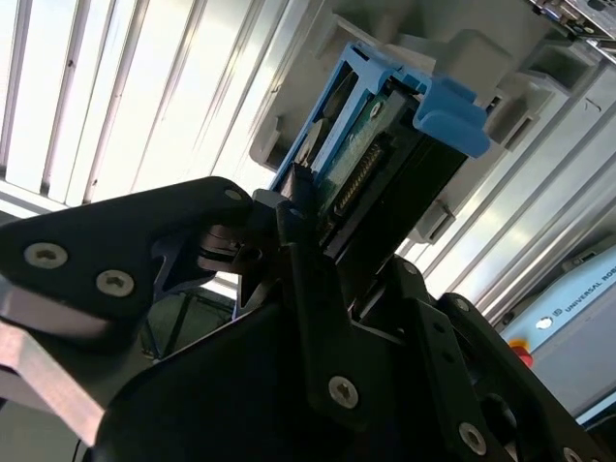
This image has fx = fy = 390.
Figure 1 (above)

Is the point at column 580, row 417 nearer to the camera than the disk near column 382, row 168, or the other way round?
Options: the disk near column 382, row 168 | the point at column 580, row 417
the disk near column 382, row 168
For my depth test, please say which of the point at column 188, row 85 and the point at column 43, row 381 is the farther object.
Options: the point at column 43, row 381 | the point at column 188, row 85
the point at column 188, row 85
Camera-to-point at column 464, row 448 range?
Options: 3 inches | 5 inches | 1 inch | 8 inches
3 inches
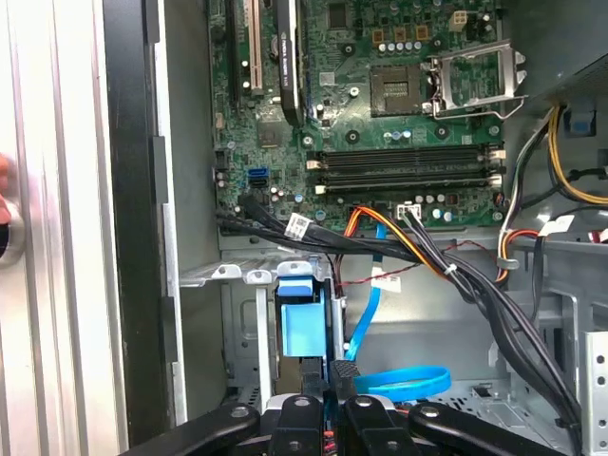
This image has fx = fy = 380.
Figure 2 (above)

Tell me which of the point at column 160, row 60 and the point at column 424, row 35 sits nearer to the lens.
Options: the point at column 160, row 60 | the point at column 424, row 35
the point at column 160, row 60
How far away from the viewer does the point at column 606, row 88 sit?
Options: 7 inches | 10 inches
10 inches
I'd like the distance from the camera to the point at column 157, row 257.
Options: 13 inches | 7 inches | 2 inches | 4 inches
7 inches
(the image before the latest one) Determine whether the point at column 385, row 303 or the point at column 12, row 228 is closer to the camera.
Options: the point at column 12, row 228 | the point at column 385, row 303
the point at column 12, row 228
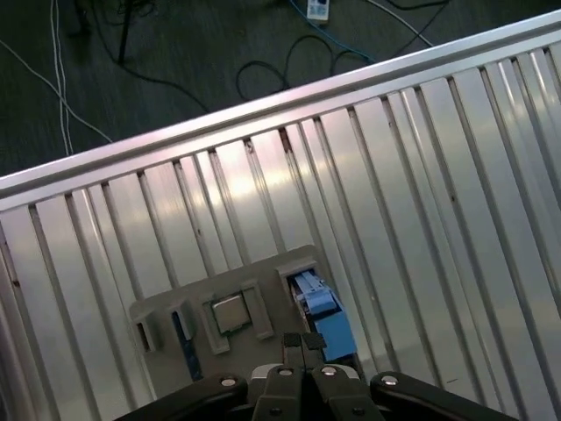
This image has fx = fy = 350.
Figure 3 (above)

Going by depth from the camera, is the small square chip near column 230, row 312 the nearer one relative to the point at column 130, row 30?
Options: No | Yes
Yes
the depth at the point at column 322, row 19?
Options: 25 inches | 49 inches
49 inches
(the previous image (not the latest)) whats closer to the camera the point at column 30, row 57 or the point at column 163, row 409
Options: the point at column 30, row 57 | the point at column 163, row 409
the point at column 163, row 409
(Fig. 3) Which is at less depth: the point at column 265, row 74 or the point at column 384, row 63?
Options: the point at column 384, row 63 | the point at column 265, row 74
the point at column 384, row 63
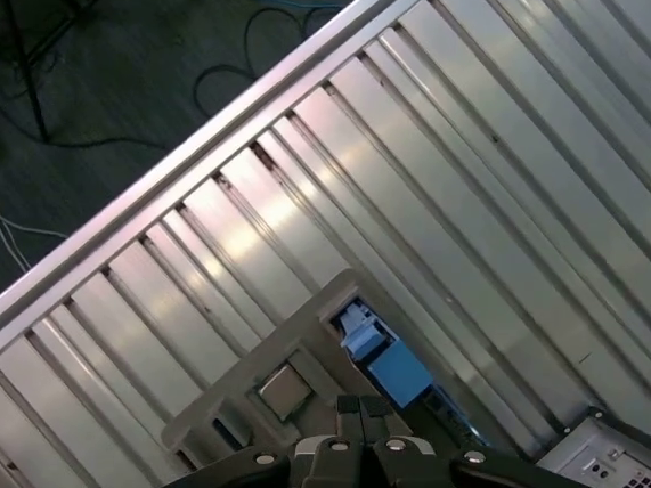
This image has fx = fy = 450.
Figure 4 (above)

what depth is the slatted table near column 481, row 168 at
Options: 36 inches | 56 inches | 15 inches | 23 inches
15 inches
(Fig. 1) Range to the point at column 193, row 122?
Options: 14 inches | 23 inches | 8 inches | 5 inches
14 inches
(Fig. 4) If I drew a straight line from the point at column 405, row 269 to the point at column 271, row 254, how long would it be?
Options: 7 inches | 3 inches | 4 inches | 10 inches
4 inches
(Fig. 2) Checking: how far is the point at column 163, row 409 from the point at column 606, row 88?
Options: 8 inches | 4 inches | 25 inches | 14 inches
14 inches
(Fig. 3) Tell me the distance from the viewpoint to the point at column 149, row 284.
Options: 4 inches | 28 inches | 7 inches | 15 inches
15 inches
